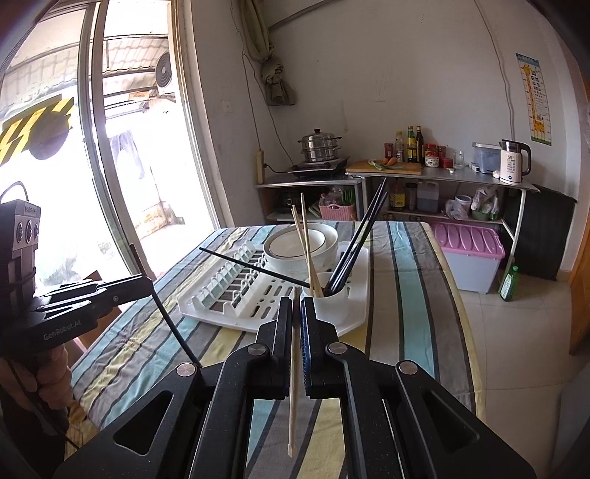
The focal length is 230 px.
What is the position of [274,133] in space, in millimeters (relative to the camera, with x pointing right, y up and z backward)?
(-145, 888, -1621)

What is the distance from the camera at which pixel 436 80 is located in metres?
0.981

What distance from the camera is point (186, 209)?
2.944m

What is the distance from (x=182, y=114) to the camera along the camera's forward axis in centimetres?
112.4

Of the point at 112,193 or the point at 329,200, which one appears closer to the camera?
the point at 112,193

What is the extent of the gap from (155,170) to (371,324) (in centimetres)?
327.7

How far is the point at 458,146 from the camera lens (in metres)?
1.128

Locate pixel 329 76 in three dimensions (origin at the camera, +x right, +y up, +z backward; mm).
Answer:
(268, 1285, -1333)

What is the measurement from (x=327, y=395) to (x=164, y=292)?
1.877 ft

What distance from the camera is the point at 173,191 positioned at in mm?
2911

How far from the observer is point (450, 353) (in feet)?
0.790

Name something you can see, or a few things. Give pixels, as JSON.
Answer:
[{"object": "wooden chopstick", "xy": [294, 369]}]

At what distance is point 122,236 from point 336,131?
158.2cm

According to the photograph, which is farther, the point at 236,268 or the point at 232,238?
the point at 232,238

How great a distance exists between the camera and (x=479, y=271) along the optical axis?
1007mm

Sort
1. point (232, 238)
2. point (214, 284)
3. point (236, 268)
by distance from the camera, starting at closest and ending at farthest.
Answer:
point (214, 284) < point (236, 268) < point (232, 238)

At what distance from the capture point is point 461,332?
0.865ft

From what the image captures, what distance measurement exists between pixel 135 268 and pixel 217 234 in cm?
61.3
